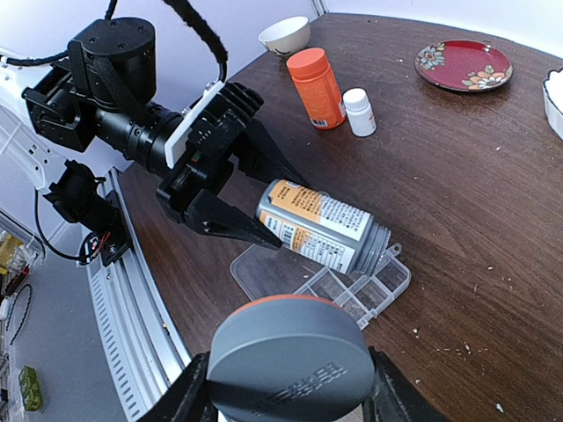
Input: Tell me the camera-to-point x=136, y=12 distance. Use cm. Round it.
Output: Approx. 50cm.
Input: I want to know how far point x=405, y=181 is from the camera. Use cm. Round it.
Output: Approx. 31cm.
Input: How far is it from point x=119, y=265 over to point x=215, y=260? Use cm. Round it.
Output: Approx. 20cm.
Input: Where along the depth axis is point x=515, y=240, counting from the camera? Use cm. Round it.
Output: Approx. 22cm.
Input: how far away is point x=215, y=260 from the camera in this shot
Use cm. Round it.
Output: Approx. 36cm.
